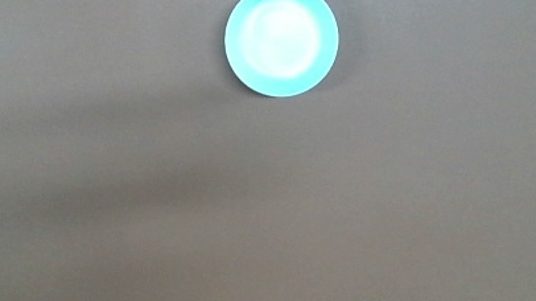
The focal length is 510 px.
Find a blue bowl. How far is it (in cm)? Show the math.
Pixel: (283, 38)
Opposite edges: (225, 40), (338, 40)
Size in the image = 338 - 225 = 113 px
Physical size ~ 12.7 cm
Distance = focal length * physical size / size in the image = 510 * 12.7 / 113 = 57.3 cm
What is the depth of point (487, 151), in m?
0.604
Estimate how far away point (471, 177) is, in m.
0.611
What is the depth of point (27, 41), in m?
0.589
